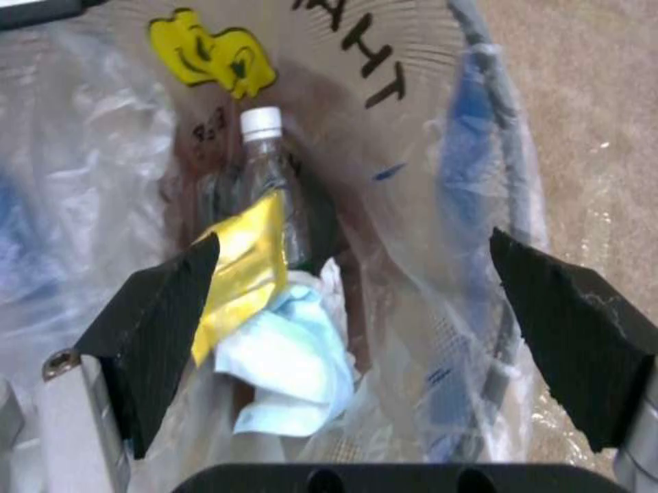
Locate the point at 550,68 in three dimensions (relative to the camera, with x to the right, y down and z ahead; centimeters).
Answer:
(42.1, -25.7, 64.1)

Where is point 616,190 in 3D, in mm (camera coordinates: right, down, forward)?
(501, -75, 586)

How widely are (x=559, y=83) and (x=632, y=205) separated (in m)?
0.208

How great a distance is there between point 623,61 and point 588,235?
0.309 m

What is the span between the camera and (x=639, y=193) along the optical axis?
23.15 inches

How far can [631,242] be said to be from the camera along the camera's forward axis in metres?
0.563

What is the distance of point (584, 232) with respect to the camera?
562 mm

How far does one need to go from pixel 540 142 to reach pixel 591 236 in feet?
0.481

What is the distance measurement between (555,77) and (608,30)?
6.28 inches

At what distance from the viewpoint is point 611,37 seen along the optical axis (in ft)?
2.202

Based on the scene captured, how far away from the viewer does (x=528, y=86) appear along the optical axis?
62.7 centimetres

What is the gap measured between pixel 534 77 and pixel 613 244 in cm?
26.5

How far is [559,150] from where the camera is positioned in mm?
598

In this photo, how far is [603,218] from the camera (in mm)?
571

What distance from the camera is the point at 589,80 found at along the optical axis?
0.641 metres

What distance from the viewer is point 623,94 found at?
2.092 ft

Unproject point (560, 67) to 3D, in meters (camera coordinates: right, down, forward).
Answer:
(0.443, -0.260, 0.644)
